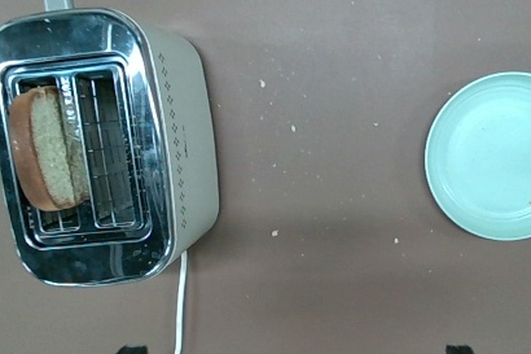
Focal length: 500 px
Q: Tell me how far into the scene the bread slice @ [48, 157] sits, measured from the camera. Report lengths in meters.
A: 0.410 meters
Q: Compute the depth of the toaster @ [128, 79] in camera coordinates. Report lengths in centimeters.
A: 43.2 centimeters
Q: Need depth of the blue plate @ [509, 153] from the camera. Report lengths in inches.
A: 23.6 inches
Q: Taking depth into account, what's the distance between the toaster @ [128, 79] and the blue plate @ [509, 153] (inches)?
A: 16.8 inches
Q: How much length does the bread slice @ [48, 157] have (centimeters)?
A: 10.1 centimeters
